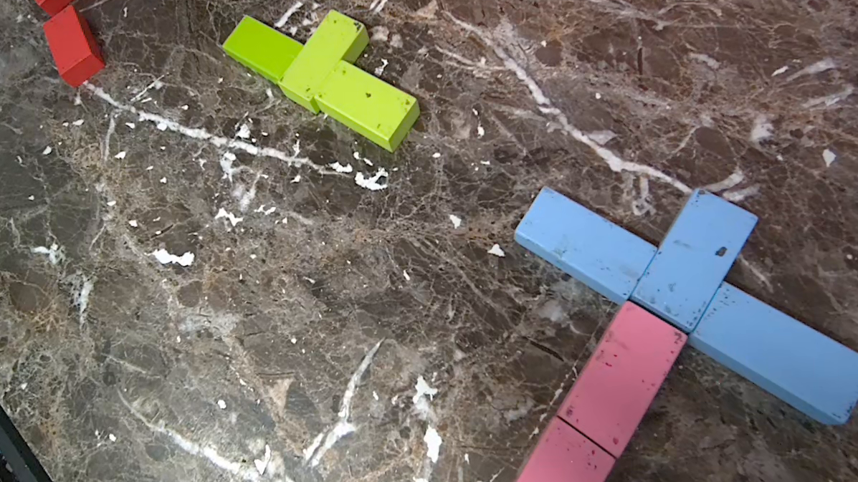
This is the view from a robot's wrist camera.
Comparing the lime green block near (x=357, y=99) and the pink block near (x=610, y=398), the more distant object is the lime green block.
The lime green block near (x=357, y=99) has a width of 1.3 inches.
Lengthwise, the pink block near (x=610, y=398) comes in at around 2.3 inches.
